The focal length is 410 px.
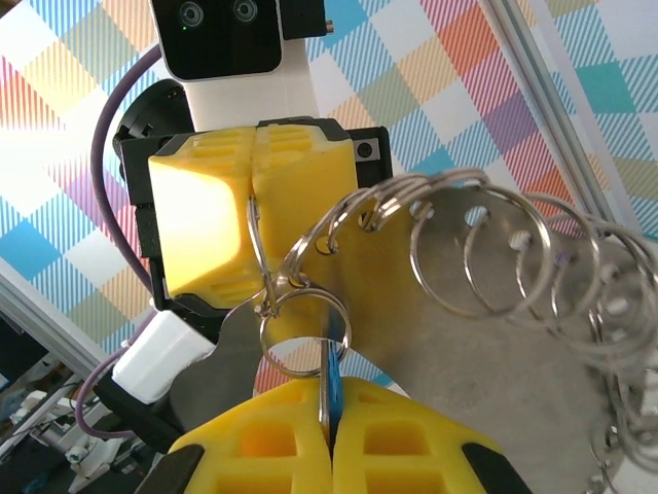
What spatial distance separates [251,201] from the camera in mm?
75

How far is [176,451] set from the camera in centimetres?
6.3

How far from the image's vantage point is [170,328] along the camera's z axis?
0.325 meters

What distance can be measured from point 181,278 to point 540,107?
33.17 inches

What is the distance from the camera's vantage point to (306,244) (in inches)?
3.12

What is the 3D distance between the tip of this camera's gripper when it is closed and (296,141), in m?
0.063

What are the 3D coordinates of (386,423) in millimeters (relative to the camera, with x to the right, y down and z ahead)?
(11, 31, 71)

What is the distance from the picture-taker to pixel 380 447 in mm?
71

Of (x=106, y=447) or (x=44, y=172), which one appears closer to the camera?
(x=44, y=172)

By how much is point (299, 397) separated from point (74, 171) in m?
0.777

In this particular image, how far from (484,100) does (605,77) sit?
190mm

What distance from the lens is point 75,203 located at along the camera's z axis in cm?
72.1

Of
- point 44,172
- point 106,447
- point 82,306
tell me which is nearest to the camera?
point 44,172

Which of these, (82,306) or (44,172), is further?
(82,306)

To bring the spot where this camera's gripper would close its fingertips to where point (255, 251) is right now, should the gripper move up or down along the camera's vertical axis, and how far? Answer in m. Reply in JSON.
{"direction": "up", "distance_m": 0.034}

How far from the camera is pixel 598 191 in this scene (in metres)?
0.807

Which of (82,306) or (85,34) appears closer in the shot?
(85,34)

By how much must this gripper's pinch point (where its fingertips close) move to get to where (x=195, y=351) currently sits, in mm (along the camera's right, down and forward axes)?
(-106, 49, 235)

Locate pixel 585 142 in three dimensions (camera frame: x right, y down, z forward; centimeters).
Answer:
(49.3, -20.0, 75.5)

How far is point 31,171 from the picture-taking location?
697 mm

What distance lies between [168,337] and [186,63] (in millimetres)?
251

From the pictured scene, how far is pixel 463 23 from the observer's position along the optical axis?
2.321ft

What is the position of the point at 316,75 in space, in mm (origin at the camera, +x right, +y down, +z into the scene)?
(-14, -302, 705)

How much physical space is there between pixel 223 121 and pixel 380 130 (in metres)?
0.061

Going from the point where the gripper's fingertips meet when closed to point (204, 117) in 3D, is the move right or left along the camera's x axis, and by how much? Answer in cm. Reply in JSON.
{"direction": "left", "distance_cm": 4.5}

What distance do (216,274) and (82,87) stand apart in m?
0.748

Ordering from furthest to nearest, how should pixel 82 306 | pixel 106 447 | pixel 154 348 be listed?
pixel 106 447
pixel 82 306
pixel 154 348
